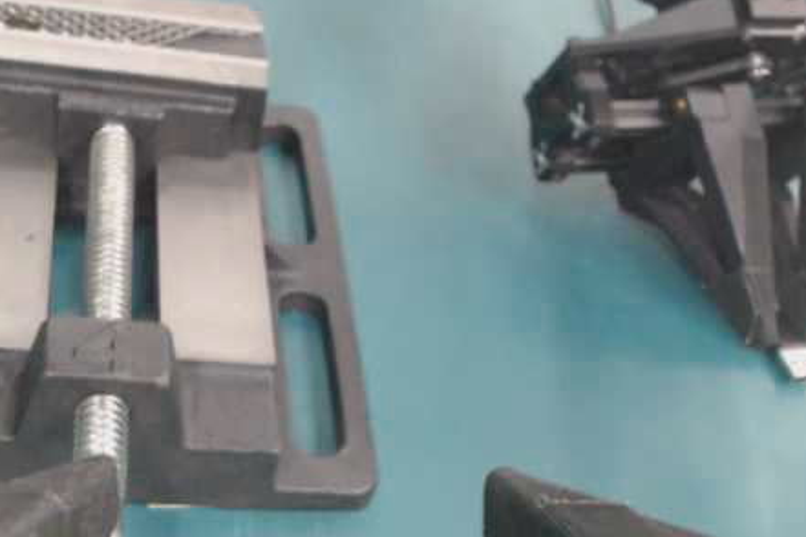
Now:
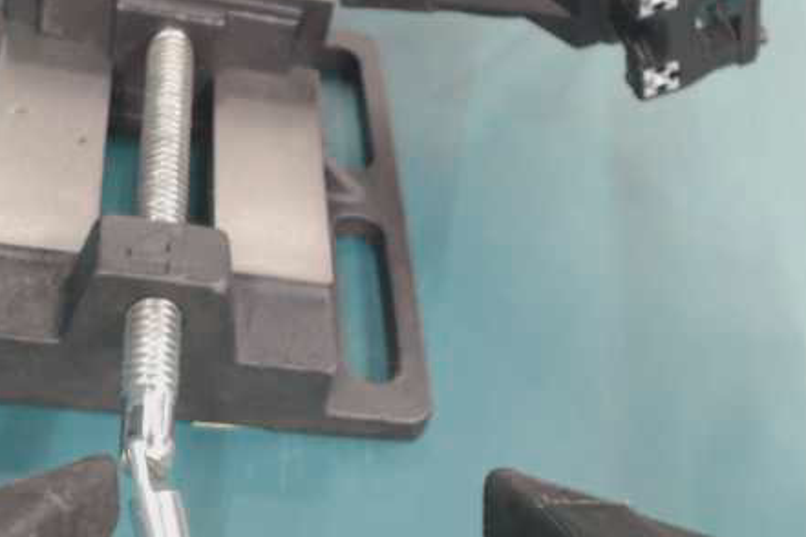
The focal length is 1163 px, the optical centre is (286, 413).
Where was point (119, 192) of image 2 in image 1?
[67, 283]
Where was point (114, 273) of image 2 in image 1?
[60, 374]
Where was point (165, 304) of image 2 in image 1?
[111, 400]
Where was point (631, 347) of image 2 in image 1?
[569, 405]
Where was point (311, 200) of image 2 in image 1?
[253, 283]
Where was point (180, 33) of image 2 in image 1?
[120, 128]
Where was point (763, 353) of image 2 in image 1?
[697, 402]
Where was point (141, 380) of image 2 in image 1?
hidden
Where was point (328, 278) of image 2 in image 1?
[271, 359]
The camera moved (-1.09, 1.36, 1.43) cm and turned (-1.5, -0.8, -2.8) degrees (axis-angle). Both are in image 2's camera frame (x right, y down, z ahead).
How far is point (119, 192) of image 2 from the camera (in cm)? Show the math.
Match in image 1: (67, 283)
Lens distortion: small
With the camera's turn undone = (67, 283) rotated by (1.5, 0.8, 2.8) degrees = (90, 242)
Shift in y = 242 - 192 = 50 px
Pixels from centre = 242 - 413 = -171 px
Depth = (focal length * move down - pixels from centre * move ahead) / shift = (1163 * 1.36 - (-171) * 1.43) / 50 = (1581.68 - (-244.53)) / 50 = 1826.21 / 50 = 36.5 cm
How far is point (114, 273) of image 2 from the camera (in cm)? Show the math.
Match in image 1: (60, 374)
Lens distortion: small
With the camera's turn undone = (60, 374) rotated by (1.5, 0.8, 2.8) degrees = (79, 333)
Shift in y = 333 - 273 = 60 px
Pixels from centre = 333 - 413 = -80 px
Depth = (focal length * move down - pixels from centre * move ahead) / shift = (1163 * 1.36 - (-80) * 1.43) / 60 = (1581.68 - (-114.4)) / 60 = 1696.08 / 60 = 28.3 cm
